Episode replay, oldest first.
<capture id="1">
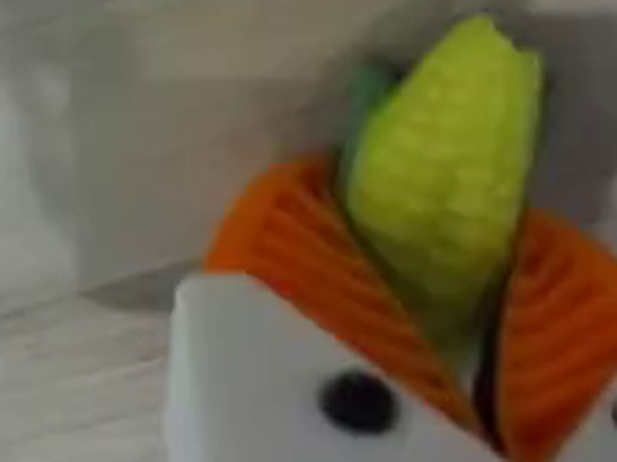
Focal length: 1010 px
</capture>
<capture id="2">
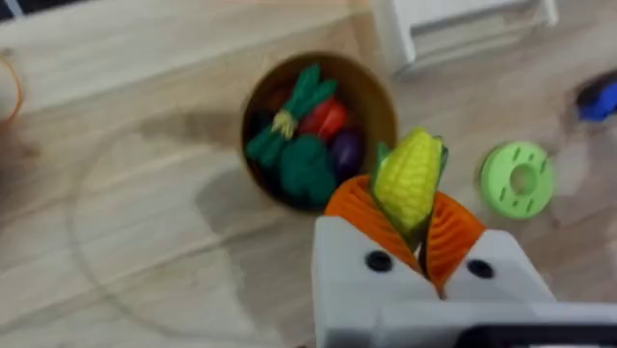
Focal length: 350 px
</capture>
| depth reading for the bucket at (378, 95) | 0.314 m |
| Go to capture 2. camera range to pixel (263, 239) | 0.385 m |
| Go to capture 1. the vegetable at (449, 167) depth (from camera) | 0.187 m |
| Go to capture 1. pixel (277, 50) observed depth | 0.182 m |
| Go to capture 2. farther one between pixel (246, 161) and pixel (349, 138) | pixel (349, 138) |
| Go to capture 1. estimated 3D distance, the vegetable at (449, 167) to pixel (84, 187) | 0.069 m |
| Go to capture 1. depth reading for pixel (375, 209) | 0.188 m |
